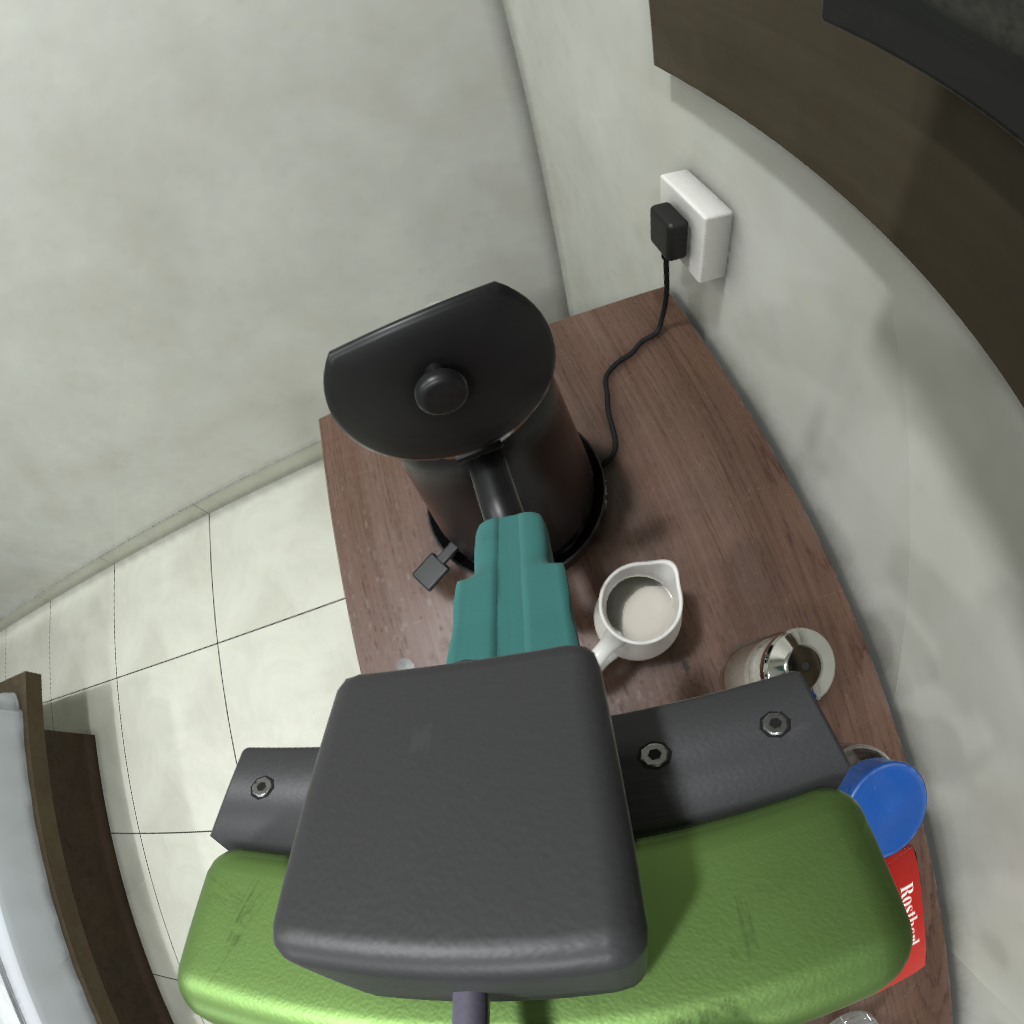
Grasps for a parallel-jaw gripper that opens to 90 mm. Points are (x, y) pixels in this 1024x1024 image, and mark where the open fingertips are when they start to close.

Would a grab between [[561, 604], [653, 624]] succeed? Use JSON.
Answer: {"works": false, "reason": "blocked"}

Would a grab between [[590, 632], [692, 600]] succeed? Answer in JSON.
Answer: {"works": true}

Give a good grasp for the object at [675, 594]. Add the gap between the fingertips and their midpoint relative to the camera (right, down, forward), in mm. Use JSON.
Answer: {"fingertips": [[586, 598], [690, 619]], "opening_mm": 84, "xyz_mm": [99, 76, 384]}

